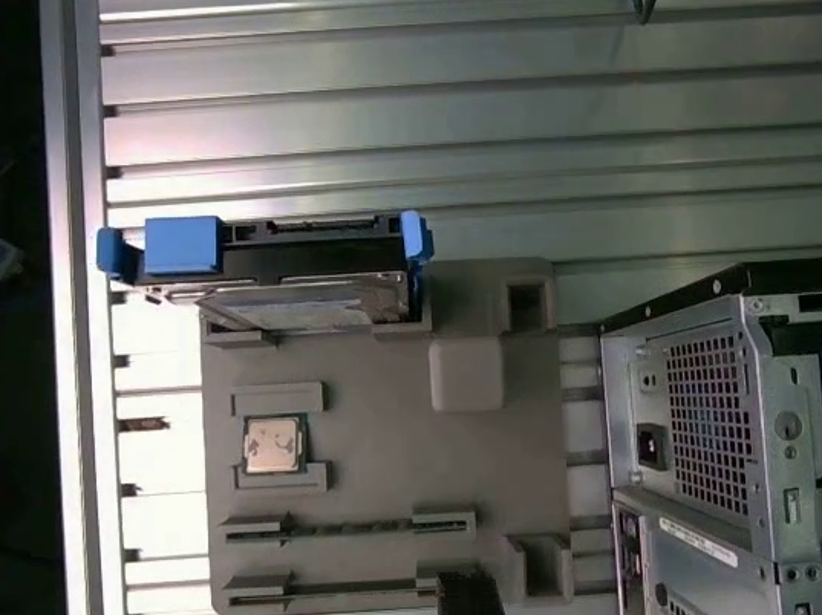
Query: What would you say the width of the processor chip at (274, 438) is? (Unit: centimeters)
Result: My estimate is 3.3 centimeters.
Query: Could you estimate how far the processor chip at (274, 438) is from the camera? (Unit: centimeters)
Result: 35.8 centimeters, roughly.
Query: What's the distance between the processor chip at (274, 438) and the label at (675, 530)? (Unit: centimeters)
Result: 22.2 centimeters or so.
